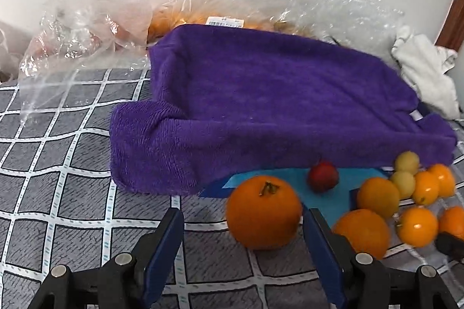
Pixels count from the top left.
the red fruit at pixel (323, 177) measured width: 2.4 cm
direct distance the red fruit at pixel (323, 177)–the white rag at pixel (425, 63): 37.3 cm
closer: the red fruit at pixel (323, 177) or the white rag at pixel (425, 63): the red fruit
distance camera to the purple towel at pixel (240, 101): 22.3 cm
